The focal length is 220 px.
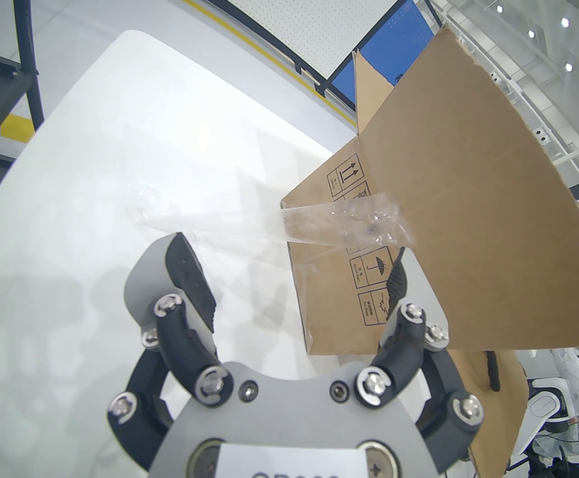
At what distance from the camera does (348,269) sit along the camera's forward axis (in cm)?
23.7

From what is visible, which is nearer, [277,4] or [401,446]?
[401,446]

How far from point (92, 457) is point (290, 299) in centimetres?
22.9

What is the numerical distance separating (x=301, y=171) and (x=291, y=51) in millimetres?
2196

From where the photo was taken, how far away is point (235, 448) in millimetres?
46

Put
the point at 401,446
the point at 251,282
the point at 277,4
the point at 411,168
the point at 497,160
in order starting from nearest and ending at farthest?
the point at 401,446 < the point at 497,160 < the point at 411,168 < the point at 251,282 < the point at 277,4

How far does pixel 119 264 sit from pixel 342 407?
8.89 inches

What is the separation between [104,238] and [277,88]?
6.579ft

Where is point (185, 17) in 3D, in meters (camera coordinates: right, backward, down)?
(-0.747, -1.358, -1.514)

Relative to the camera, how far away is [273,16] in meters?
1.679

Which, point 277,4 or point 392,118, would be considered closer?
point 392,118

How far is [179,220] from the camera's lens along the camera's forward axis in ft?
0.807

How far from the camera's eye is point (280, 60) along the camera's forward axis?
1.940 m

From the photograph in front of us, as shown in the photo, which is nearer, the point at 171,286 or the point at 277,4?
the point at 171,286

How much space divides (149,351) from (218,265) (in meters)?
0.178

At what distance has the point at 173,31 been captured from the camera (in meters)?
1.253

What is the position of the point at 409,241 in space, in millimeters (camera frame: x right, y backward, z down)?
(95, -176, 1)

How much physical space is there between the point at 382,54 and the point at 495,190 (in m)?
2.687

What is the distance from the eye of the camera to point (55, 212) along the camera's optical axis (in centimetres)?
17.8

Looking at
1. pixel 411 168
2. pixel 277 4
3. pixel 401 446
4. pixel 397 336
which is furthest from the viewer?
pixel 277 4

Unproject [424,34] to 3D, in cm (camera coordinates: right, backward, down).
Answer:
(121.3, -184.3, -190.9)

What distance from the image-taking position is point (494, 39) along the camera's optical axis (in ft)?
10.010

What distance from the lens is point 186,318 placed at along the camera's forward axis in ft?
0.260
